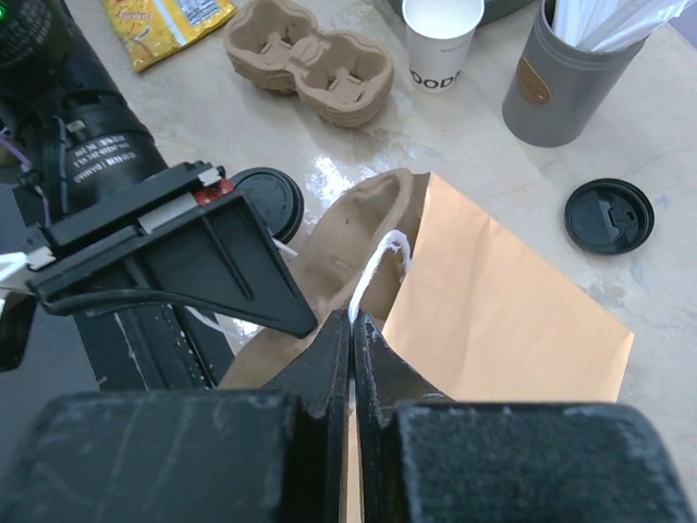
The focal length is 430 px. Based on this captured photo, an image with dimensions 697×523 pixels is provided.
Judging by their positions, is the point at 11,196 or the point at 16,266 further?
the point at 11,196

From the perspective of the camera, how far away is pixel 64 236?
18.3cm

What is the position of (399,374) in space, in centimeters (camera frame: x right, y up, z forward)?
(0.9, -2.2, 8.8)

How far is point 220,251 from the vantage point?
210 millimetres

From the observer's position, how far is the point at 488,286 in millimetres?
240

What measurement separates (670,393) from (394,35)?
554 millimetres

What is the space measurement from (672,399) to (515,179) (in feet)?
0.956

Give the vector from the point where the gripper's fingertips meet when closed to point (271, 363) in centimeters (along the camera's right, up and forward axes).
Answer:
(-5.1, -4.1, 11.5)

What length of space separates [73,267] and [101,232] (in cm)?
2.0

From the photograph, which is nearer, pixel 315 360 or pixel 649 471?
pixel 649 471

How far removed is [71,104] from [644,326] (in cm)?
53.9

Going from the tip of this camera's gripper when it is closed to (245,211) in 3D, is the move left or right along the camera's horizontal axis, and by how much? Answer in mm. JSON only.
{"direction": "left", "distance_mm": 55}

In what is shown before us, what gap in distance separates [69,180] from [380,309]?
16.3 cm

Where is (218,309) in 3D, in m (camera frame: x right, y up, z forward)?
(-0.069, -0.021, 0.212)

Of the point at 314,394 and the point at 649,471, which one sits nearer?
the point at 649,471

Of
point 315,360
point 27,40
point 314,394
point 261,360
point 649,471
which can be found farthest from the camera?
point 261,360

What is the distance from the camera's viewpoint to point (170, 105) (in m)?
0.594

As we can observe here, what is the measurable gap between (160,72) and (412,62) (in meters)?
0.362

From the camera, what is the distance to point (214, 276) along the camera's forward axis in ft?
0.692

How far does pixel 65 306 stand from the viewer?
18.2 centimetres

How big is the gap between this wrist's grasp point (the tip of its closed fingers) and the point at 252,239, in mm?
93

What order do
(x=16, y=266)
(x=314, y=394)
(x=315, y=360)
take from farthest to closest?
1. (x=16, y=266)
2. (x=315, y=360)
3. (x=314, y=394)

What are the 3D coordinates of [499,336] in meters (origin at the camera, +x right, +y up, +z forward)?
(0.080, -0.038, 0.240)

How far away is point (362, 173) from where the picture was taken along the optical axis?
1.773 ft

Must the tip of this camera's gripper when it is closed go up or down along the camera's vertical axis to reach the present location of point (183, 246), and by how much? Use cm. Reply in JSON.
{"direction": "up", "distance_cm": 2.8}

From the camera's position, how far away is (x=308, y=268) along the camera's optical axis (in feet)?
0.938

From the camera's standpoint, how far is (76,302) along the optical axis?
0.602 ft
